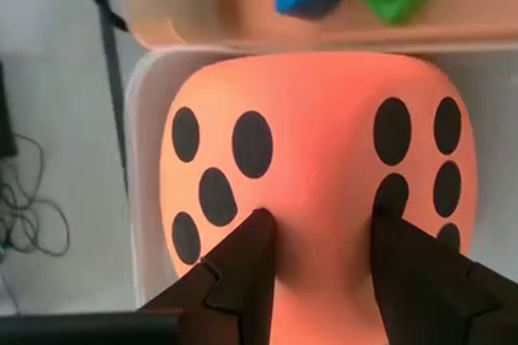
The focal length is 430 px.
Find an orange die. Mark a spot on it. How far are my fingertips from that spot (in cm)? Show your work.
Where the fingertips would meet: pixel (322, 223), depth ≈ 11.0 cm
Orange die: pixel (319, 136), depth ≈ 9.2 cm
Ahead = object depth - fingertip depth = 9.2 - 11.0 = -1.8 cm
Right of the fingertips ≈ -0.2 cm
Down from the fingertips ≈ -2.2 cm
Total distance = √(ahead² + right² + down²) = √((-1.8)² + (-0.2)² + (-2.2)²) = 2.8 cm
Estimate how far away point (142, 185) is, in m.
0.158
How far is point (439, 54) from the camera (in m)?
0.167
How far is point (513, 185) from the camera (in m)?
0.162
